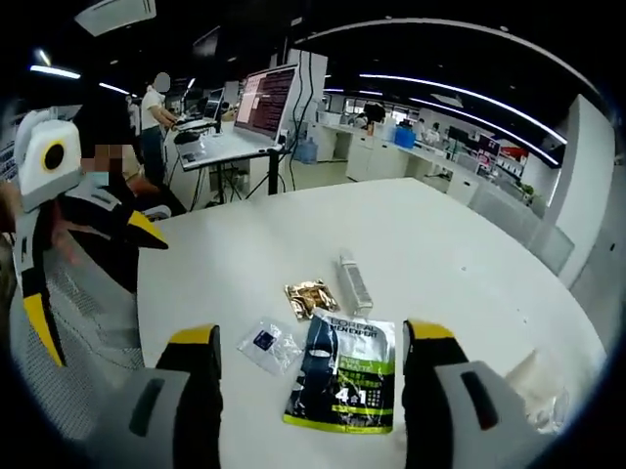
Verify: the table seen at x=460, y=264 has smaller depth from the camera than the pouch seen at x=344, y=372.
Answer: no
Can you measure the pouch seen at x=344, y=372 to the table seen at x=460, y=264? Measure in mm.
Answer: 385
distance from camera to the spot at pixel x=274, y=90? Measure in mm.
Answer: 471
